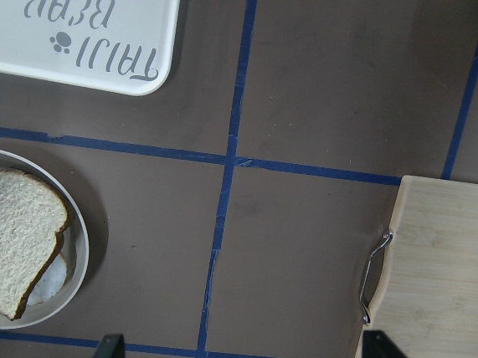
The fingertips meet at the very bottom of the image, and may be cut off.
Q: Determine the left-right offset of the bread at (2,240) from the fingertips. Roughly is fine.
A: Left: 23 cm
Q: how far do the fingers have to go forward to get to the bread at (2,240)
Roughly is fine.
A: 24 cm
